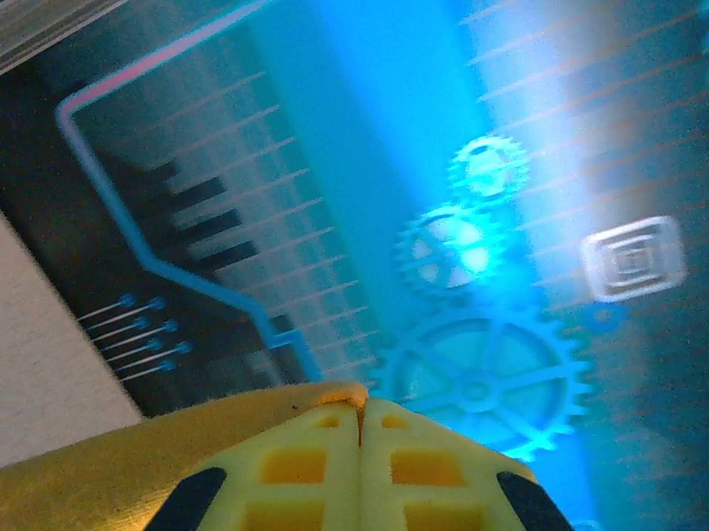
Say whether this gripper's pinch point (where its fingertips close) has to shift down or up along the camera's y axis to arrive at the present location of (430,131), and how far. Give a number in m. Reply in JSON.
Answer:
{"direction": "up", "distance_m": 0.178}

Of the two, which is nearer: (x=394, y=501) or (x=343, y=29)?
(x=394, y=501)

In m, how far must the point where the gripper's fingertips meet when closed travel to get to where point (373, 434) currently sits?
0.02

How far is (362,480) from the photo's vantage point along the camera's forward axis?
0.200ft

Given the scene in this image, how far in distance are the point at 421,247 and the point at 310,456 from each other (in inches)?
17.96

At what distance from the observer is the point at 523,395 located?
57.7 centimetres

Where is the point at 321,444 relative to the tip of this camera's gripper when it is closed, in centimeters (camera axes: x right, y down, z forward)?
(-0.7, -0.5, -2.2)

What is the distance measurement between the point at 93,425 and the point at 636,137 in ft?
2.44

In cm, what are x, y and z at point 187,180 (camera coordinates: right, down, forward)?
(-20.0, -10.1, 51.7)

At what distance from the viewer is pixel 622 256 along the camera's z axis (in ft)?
1.60

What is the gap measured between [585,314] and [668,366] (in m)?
0.13

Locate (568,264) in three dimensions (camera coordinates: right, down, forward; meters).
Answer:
(0.251, 0.000, 0.501)

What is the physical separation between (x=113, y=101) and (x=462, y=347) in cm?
51.7

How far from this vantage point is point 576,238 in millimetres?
488

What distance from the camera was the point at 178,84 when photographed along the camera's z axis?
1.560 ft

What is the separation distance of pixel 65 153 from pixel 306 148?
0.30m

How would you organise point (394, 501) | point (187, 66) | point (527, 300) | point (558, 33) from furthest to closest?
point (527, 300)
point (187, 66)
point (558, 33)
point (394, 501)

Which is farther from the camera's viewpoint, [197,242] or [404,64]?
[197,242]

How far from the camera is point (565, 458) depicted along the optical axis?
609 millimetres

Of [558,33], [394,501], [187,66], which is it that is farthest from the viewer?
[187,66]

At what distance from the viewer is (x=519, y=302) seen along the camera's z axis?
20.74 inches

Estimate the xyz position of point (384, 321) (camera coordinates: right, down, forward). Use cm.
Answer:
(4.0, 7.3, 56.0)

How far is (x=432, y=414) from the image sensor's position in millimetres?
607

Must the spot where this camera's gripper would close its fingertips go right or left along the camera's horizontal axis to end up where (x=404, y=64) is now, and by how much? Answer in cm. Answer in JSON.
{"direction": "right", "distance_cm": 5.1}

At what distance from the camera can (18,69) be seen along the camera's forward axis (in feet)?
1.60

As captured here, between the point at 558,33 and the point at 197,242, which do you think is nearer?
the point at 558,33

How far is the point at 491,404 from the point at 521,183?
0.30 metres
